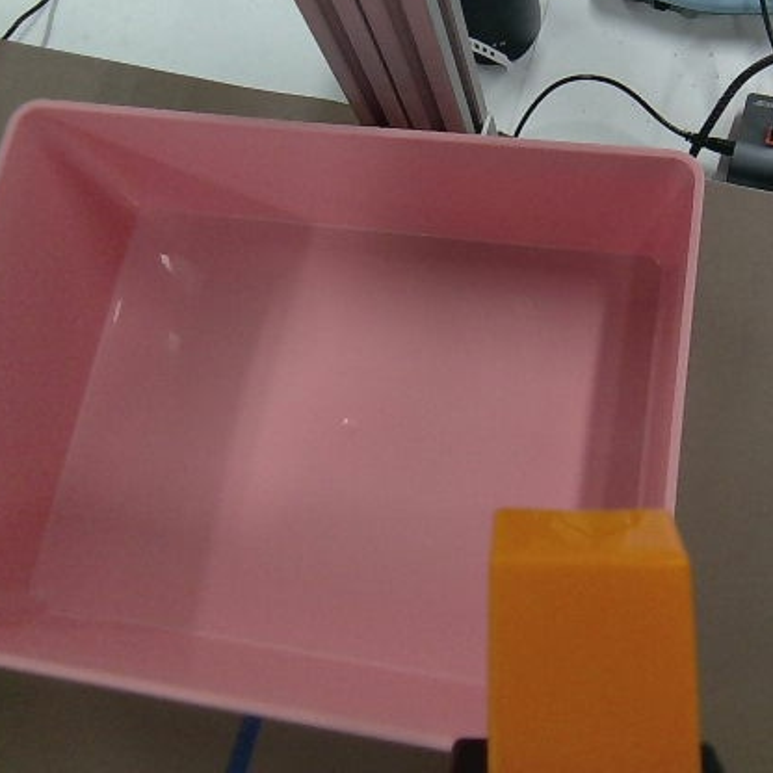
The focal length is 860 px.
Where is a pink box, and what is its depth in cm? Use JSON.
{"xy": [248, 372], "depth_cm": 45.9}
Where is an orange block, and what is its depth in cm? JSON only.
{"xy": [591, 586], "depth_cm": 13.8}
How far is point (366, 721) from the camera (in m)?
0.313
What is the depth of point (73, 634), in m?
0.392
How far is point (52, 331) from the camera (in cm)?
43.9
